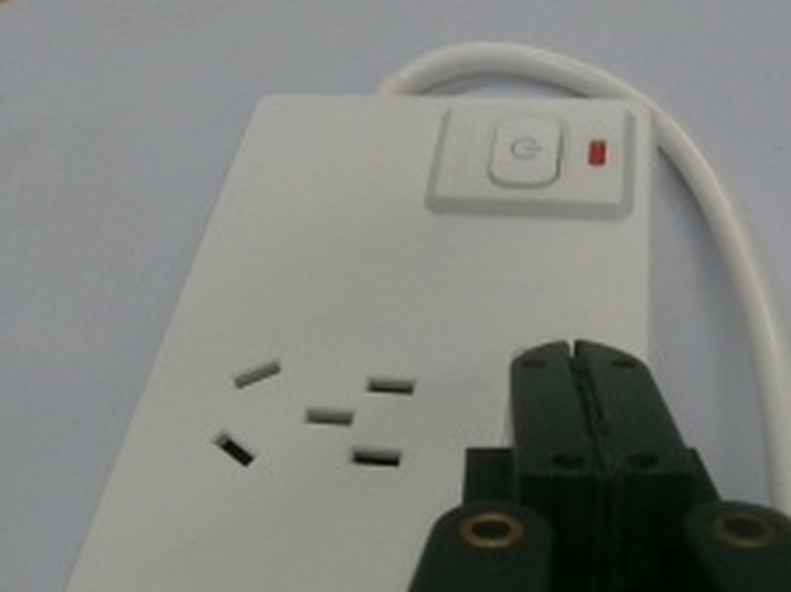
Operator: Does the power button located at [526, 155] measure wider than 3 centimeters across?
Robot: No
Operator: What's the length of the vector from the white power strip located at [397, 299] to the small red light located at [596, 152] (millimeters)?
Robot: 48 millimeters
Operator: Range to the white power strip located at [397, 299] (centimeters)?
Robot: 13.5 centimeters
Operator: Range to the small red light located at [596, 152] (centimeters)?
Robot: 14.6 centimeters
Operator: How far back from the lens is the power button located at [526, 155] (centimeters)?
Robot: 14.6 centimeters
